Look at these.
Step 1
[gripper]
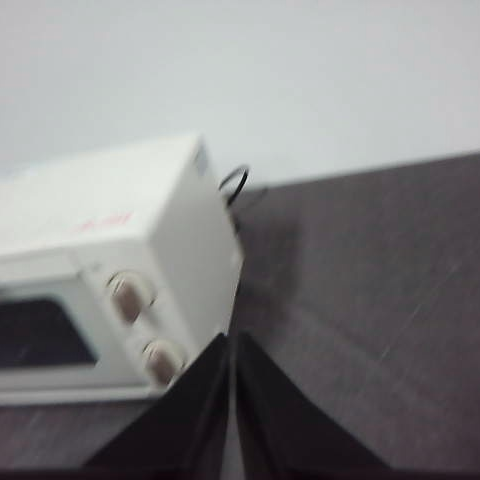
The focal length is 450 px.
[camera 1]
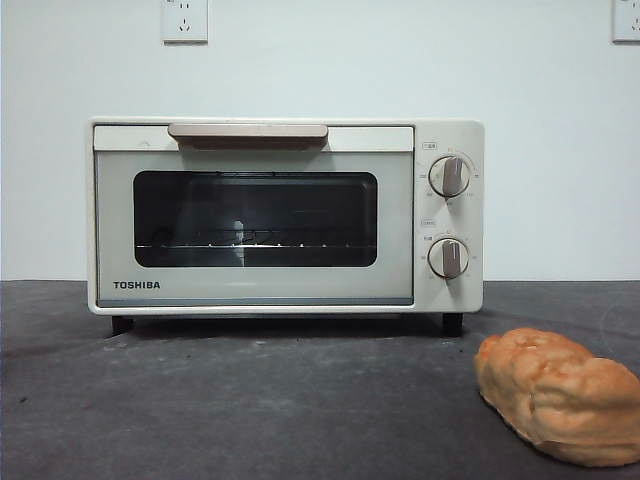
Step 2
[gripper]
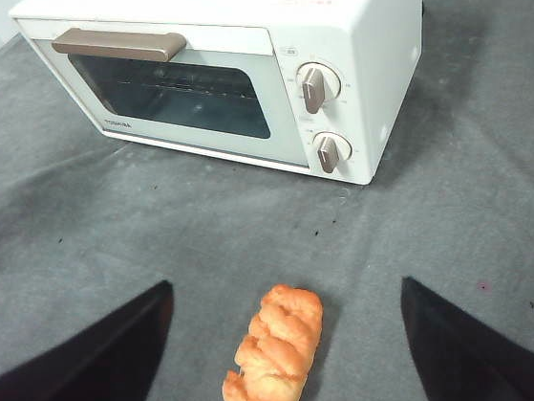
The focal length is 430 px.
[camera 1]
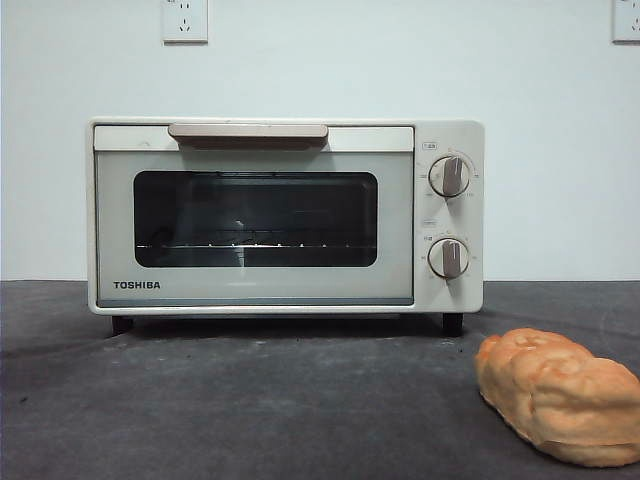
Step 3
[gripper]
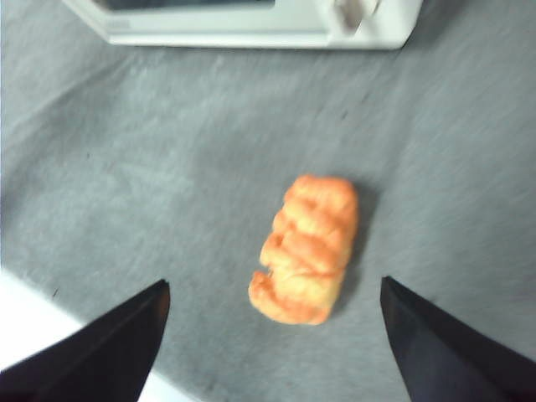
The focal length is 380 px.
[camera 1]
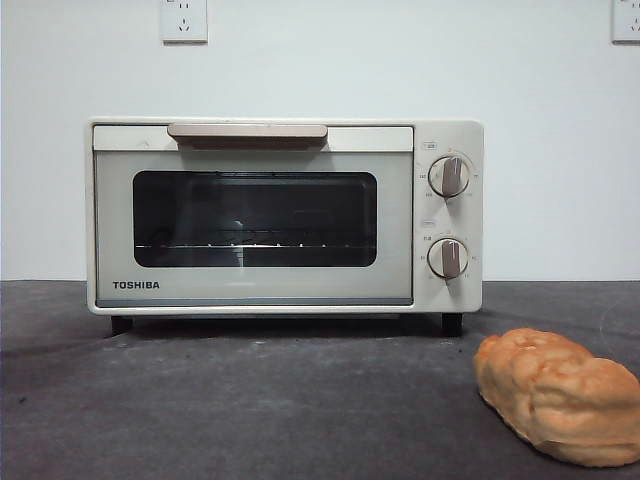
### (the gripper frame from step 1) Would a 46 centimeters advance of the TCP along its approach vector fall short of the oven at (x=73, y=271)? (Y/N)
N

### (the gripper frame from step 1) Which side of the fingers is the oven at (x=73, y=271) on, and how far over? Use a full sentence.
Laterally, the oven at (x=73, y=271) lies away from the gripper tips by 12 centimeters left.

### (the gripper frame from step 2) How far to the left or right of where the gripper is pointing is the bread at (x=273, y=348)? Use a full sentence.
The left/right displacement of the bread at (x=273, y=348) relative to the tool tip is 1 centimeter left.

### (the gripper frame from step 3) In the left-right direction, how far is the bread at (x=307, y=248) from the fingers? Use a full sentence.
I need to move sideways to line up with the bread at (x=307, y=248), and the move is 2 centimeters right.

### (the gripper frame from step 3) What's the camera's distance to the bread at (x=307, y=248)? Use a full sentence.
Relative to the camera, the bread at (x=307, y=248) sits at a depth of 25 centimeters.

